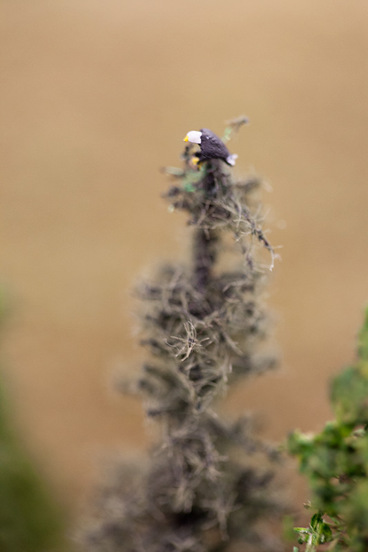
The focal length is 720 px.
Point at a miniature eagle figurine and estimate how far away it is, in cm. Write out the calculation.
Pixel: (210, 146)
Edges: (188, 132), (235, 162)
Size in pixels = √((235 - 188)² + (162 - 132)²) = 56 px
Actual size ≈ 1.0 cm
Distance from the camera = focal length · actual size / size in pixels = 720 · 1.0 / 56 = 12.9 cm
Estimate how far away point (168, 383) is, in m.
0.168
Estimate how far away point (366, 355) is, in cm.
12.1
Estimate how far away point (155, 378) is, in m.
0.168
